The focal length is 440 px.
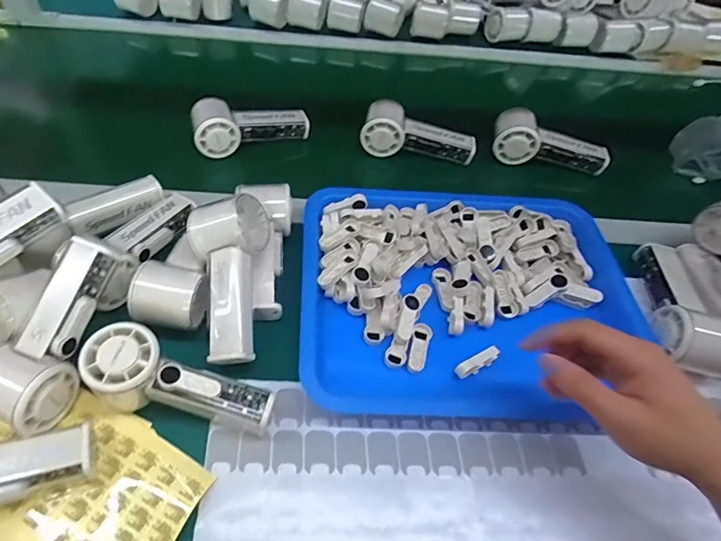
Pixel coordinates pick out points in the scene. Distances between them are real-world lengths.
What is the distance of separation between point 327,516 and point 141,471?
0.15 meters

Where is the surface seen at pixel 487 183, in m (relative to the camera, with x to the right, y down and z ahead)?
(0.188, -0.131, 0.690)

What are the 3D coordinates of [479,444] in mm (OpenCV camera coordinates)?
(99, 148, 385)

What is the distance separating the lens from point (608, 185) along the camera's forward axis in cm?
67.0

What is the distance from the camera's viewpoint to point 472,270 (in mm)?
485

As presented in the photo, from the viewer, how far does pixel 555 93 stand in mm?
974

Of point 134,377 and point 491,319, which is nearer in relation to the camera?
point 134,377

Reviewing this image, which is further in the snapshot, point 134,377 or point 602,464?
point 602,464

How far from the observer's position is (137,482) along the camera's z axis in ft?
1.03

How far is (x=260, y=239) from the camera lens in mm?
413

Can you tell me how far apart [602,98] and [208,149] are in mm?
863

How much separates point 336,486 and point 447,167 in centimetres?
46.0

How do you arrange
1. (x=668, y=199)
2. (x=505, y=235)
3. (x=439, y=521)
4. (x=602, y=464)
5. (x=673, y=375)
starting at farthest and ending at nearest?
(x=668, y=199) → (x=505, y=235) → (x=602, y=464) → (x=439, y=521) → (x=673, y=375)

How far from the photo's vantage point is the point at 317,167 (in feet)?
2.07

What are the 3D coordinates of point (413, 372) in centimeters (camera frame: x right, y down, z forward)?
(4.6, 9.3, 40.5)

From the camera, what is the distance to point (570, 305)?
1.586 feet

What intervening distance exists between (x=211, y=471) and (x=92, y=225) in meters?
0.28

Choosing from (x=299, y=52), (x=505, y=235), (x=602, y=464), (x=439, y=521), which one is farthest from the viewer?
(x=299, y=52)

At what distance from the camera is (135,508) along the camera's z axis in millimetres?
304

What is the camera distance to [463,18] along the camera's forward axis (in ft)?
2.72

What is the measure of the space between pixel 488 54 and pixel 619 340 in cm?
68.4

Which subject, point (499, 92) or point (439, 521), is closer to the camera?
point (439, 521)

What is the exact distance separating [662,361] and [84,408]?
0.43m
